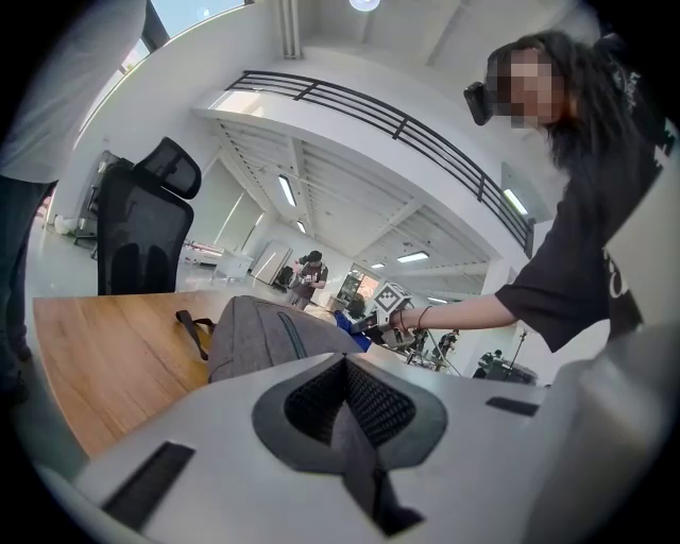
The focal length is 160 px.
[request] nearer the camera? the spot at [412, 151] or the spot at [391, 239]
[reply] Should be the spot at [412, 151].
[request] distance from the spot at [413, 184] to the spot at [391, 239]?
[reply] Looks like 2.1 meters.
[request] how far apart the spot at [350, 221] and the spot at [412, 151]
[reply] About 2.4 meters, straight-line.
